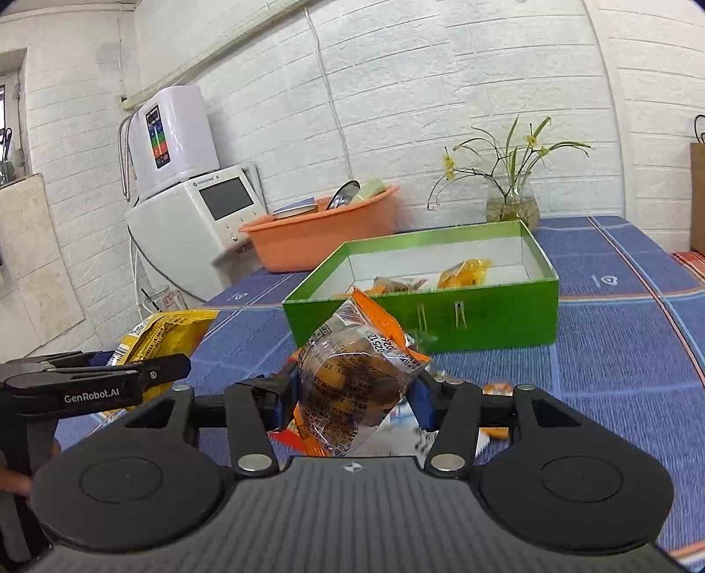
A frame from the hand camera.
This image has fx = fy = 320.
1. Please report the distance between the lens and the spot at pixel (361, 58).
I'd estimate 0.661 meters.
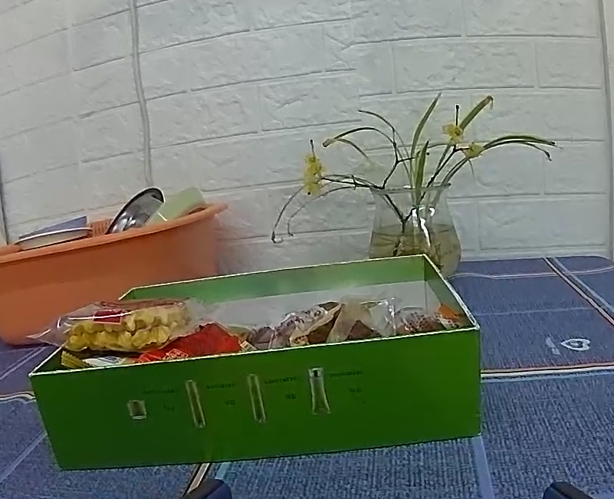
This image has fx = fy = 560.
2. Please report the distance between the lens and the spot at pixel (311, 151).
I'd estimate 0.807 meters.
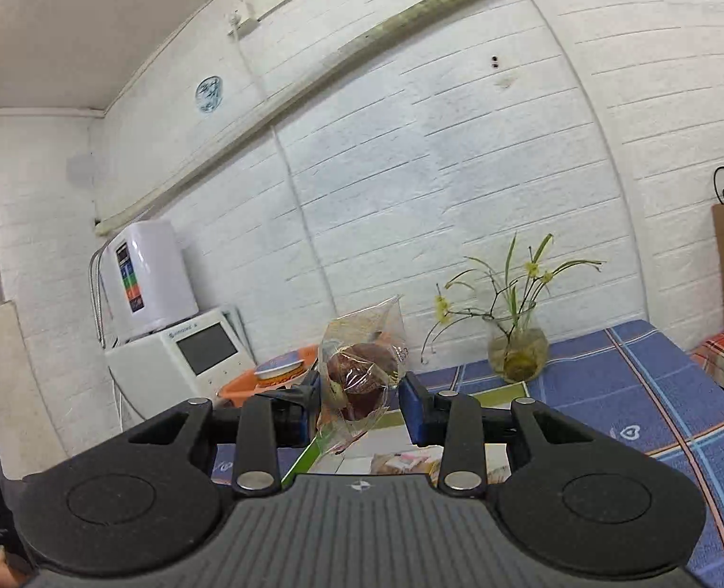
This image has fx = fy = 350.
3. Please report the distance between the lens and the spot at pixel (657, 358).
I'd estimate 0.397 meters.
